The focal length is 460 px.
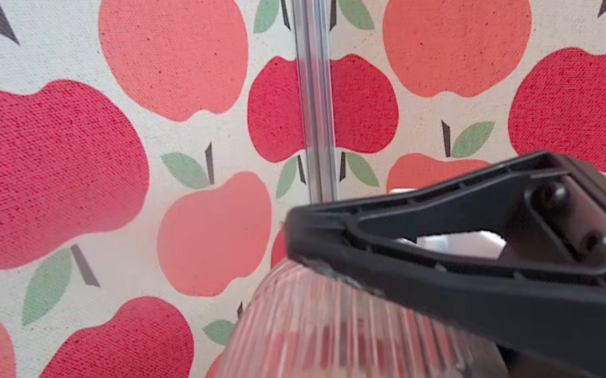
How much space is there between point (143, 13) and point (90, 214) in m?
0.193

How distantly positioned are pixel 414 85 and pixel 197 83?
275 mm

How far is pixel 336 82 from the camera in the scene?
69.4 cm

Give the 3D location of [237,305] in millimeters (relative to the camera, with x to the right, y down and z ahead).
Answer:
(-85, 152, 621)

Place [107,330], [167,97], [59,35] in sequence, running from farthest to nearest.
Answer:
[167,97] → [107,330] → [59,35]

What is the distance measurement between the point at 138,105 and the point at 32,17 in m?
0.105

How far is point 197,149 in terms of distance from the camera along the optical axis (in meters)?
0.562

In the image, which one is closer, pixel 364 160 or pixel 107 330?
pixel 107 330

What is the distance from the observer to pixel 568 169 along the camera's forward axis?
14.0 centimetres

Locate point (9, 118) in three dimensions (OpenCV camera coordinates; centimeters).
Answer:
(-22.8, -4.7, 41.1)

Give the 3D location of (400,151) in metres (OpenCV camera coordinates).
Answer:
(0.144, -0.048, 0.657)

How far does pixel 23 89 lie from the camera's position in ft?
1.381

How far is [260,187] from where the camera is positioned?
64.7 centimetres

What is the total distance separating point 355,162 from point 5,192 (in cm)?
44.2

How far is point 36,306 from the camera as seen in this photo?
42.3 cm

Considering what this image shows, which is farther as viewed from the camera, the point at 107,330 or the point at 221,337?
the point at 221,337

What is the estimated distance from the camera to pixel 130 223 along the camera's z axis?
495mm

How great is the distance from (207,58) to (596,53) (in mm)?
435

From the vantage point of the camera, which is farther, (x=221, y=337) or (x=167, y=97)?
(x=221, y=337)

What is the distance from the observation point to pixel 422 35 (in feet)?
1.968

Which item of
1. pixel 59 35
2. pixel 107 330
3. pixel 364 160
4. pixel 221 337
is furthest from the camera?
pixel 364 160

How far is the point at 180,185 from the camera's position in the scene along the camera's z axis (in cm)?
54.4

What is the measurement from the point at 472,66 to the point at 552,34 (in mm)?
95
